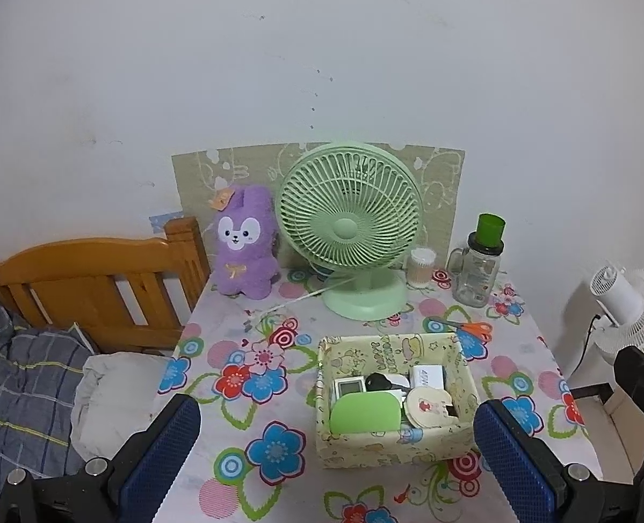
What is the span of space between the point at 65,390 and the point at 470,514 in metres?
0.969

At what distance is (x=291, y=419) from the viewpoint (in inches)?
17.16

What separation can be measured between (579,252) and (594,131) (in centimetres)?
34.2

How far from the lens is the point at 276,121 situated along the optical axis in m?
0.590

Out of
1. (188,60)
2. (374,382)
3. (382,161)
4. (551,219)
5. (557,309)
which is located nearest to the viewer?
(382,161)

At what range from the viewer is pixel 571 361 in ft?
2.362

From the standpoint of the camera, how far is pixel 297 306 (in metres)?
0.647

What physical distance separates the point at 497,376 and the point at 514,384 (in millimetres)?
34

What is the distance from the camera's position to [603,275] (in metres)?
0.609

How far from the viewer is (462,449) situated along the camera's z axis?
0.340 m

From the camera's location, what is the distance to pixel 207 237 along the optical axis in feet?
2.388

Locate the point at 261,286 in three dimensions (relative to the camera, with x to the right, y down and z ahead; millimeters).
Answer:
(-124, 50, 662)

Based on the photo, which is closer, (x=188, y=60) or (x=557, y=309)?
(x=188, y=60)

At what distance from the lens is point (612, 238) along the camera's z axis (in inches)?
26.18

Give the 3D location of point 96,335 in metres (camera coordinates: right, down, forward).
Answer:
(-0.740, 0.216, 0.873)

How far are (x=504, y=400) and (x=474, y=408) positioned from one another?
146 mm

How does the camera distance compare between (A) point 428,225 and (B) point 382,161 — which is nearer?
(B) point 382,161

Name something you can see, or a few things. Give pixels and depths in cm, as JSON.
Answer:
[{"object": "box", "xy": [393, 400], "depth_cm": 38.6}]
